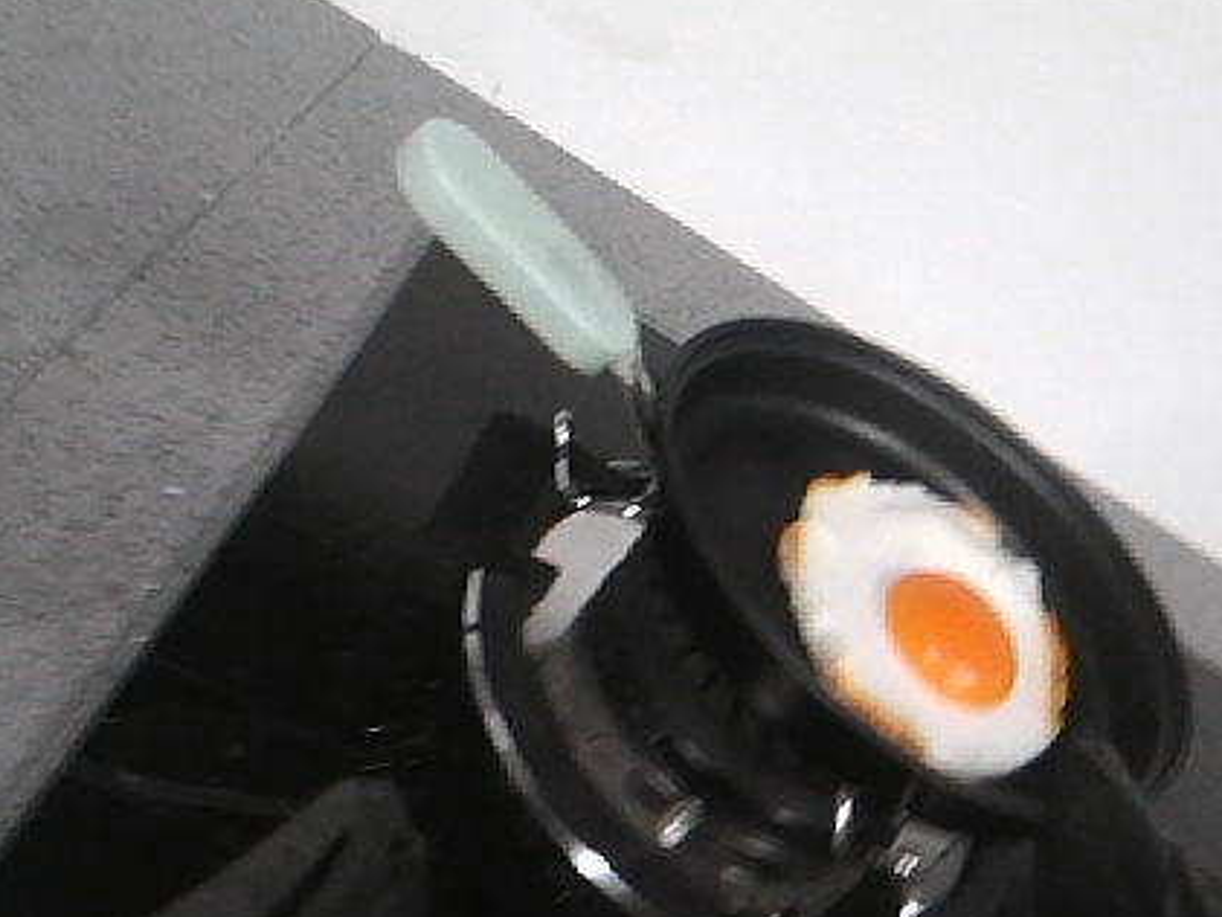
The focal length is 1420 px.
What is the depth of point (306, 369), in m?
0.41
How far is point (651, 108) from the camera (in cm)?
58.9
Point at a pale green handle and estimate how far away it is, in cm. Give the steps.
Pixel: (515, 242)
Opposite edges: (407, 137), (631, 361)
Apparent span = √((631 - 407)² + (361 - 137)²) = 317 px
Physical span ≈ 6.7 cm
Distance from the camera = focal length · physical span / apparent span = 1420 · 6.7 / 317 = 30.0 cm
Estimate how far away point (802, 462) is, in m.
0.41
